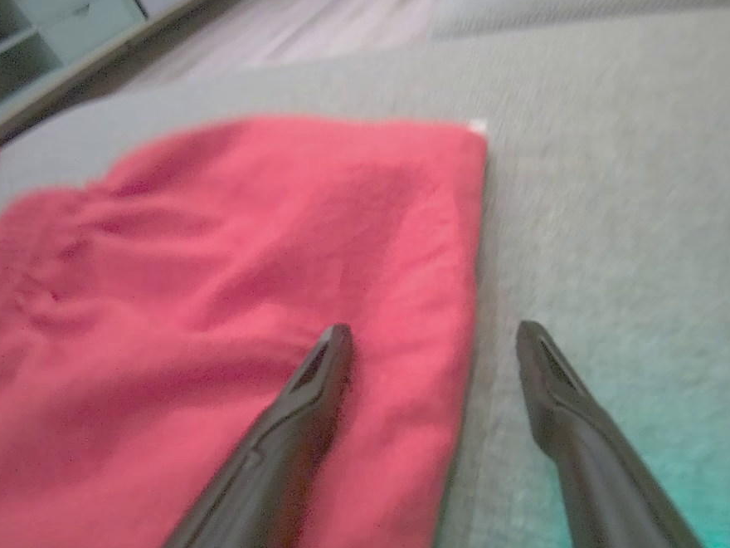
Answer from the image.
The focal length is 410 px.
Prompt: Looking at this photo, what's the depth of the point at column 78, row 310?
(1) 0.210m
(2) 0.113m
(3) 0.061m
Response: (2) 0.113m

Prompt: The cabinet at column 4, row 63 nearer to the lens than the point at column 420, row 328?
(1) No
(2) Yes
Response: (1) No

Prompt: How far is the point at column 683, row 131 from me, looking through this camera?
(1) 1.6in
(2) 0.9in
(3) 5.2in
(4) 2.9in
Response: (3) 5.2in

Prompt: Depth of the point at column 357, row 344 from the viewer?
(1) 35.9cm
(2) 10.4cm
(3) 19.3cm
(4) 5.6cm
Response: (2) 10.4cm

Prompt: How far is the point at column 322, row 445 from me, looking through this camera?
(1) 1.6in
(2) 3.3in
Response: (2) 3.3in

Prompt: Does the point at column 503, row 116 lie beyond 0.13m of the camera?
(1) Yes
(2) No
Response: (1) Yes

